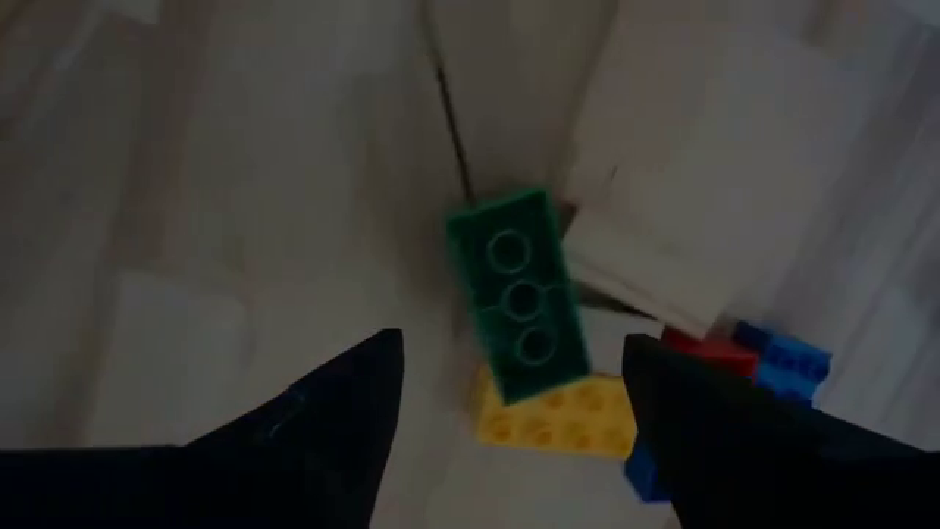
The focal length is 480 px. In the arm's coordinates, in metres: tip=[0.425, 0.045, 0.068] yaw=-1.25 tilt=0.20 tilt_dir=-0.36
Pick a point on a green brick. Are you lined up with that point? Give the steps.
Green brick: at (517, 294)
Going straight down, the gripper lands at: (492, 301)
Gap right in the picture ≈ 0.008 m
Gap up in the picture ≈ 0.003 m
Picture right, in the arm's axes = (cos(yaw), sin(yaw)) = (cos(-1.25), sin(-1.25)) = (0.315, -0.949)
Picture up, in the arm's axes = (-sin(yaw), cos(yaw)) = (0.949, 0.315)
Move = gap right × picture right + gap up × picture up = 0.008 × (0.315, -0.949) + 0.003 × (0.949, 0.315) = (0.005, -0.007) m
Target = tip + move = (0.425, 0.045) + (0.005, -0.007) = (0.430, 0.038) m
Length of the move = √(0.005² + (-0.007)²) = 0.009 m
Lined up (within 0.02 m)? 0.009 < 0.02, so yes
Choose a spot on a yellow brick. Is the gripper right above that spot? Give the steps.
Yellow brick: at (566, 416)
Going straight down, the gripper lands at: (492, 301)
Gap right in the picture ≈ 0.032 m
Gap up in the picture ≈ -0.051 m
Picture right, in the arm's axes = (cos(yaw), sin(yaw)) = (cos(-1.25), sin(-1.25)) = (0.315, -0.949)
Picture up, in the arm's axes = (-sin(yaw), cos(yaw)) = (0.949, 0.315)
Move = gap right × picture right + gap up × picture up = 0.032 × (0.315, -0.949) + (-0.051) × (0.949, 0.315) = (-0.038, -0.046) m
Target = tip + move = (0.425, 0.045) + (-0.038, -0.046) = (0.387, -0.001) m
Length of the move = √((-0.038)² + (-0.046)²) = 0.060 m
Lined up (within 0.02 m)? 0.060 ≥ 0.02, so no
